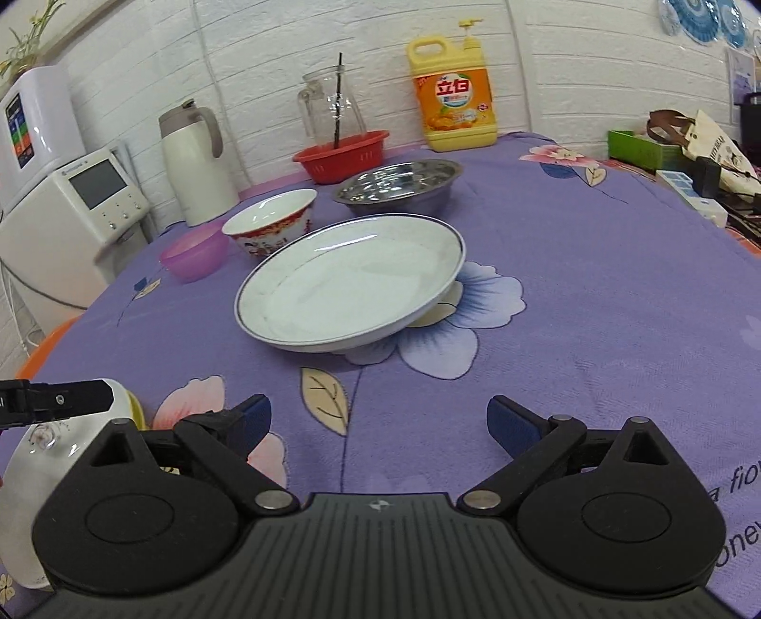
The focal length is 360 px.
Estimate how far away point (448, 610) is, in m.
0.032
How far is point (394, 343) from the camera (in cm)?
22.3
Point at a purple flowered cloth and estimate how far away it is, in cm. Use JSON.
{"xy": [598, 302], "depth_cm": 20.4}
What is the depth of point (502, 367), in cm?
18.5
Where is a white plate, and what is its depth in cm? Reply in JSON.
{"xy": [352, 282], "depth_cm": 29.3}
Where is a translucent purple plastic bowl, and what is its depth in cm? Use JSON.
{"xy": [196, 254], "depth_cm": 37.2}
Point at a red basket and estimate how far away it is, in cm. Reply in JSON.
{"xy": [357, 153], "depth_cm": 56.6}
